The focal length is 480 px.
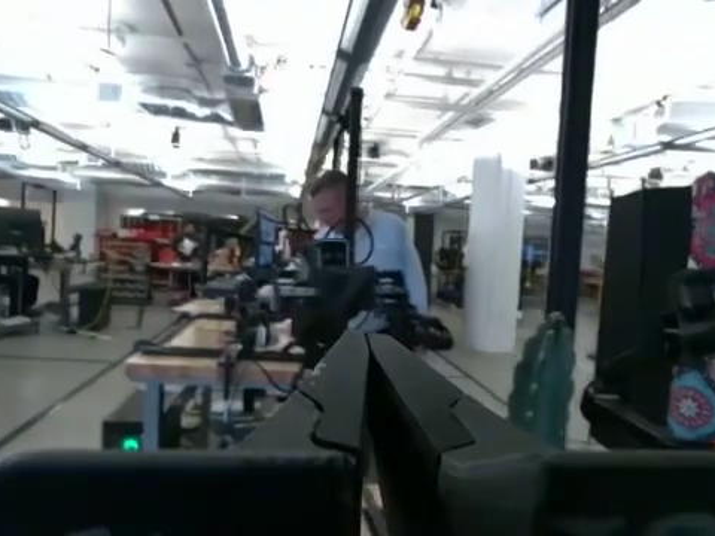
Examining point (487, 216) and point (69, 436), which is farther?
point (487, 216)

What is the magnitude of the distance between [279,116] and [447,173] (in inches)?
75.17

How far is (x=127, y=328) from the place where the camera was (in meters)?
5.208

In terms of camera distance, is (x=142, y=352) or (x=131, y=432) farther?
(x=131, y=432)

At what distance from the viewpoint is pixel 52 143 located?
5304 millimetres

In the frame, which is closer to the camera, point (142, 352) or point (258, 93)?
point (142, 352)

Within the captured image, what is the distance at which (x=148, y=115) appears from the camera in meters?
5.201

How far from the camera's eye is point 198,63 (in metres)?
4.363

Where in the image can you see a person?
[389, 243]

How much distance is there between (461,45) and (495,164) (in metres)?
1.266

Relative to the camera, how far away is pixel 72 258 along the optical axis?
5.204 m

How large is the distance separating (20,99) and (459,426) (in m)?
6.373

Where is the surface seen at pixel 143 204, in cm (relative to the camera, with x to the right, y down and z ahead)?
(-250.5, -74.1, 550.0)

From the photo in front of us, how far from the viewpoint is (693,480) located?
0.122 ft

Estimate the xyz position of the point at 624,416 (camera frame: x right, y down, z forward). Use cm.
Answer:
(48.8, 27.1, 90.3)

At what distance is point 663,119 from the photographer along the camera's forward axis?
4.347m

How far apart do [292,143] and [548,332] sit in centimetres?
519.9

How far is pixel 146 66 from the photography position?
443.5 cm
